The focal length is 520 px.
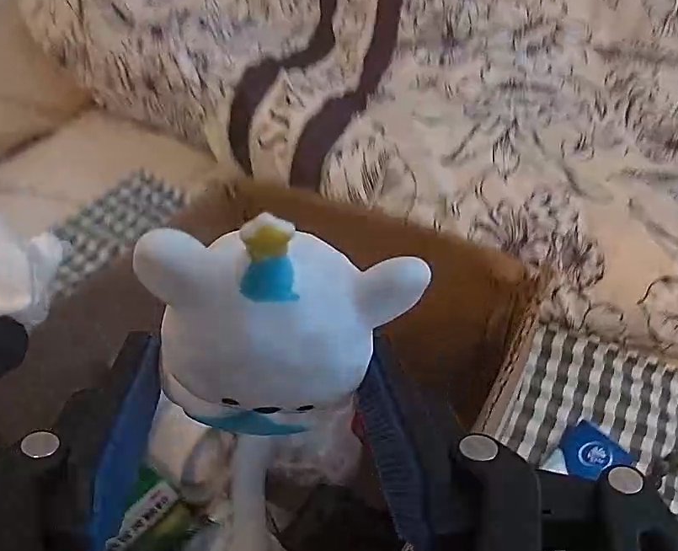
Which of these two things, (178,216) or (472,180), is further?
(472,180)

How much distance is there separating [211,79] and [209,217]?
24.5 cm

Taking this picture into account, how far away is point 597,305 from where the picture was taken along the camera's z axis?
1.245 ft

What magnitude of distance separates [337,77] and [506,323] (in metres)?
0.424

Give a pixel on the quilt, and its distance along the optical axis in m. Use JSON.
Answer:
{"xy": [554, 67], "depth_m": 0.525}

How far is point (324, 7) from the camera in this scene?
643 millimetres

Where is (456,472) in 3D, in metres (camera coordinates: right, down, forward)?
(0.020, 0.032, 0.078)

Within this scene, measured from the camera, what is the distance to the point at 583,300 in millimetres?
384

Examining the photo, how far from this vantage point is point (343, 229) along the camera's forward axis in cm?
31.9

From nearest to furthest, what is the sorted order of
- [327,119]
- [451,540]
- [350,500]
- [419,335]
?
[451,540], [350,500], [419,335], [327,119]

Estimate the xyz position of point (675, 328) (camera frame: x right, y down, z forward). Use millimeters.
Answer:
(273, 51, 355)

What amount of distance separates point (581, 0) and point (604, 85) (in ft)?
0.426

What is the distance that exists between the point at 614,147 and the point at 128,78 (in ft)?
1.875

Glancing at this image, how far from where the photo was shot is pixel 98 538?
6.4cm

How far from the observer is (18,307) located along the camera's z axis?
0.145m

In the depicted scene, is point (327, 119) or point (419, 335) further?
point (327, 119)

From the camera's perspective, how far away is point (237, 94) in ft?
1.636

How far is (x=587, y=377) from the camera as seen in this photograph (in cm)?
37.5
